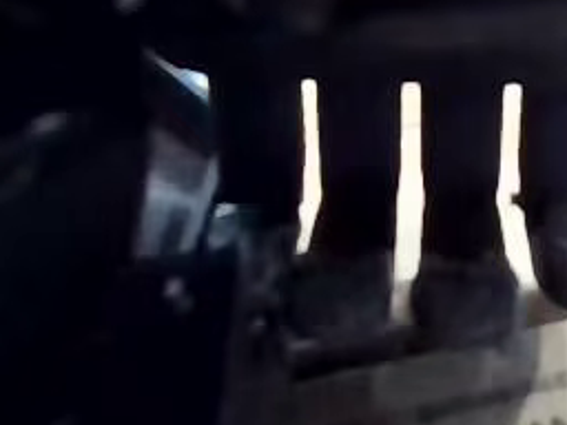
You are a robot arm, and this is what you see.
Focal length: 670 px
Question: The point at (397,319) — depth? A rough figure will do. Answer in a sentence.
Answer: The camera is separated from the point at (397,319) by 10 centimetres.

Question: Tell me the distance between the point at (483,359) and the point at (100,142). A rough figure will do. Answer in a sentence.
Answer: The distance of the point at (483,359) from the point at (100,142) is about 6 centimetres.

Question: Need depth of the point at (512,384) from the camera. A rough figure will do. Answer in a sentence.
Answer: In this image, the depth of the point at (512,384) is roughly 9 centimetres.

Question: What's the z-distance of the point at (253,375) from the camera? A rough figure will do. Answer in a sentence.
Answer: The point at (253,375) appears at a camera distance of 10 centimetres.

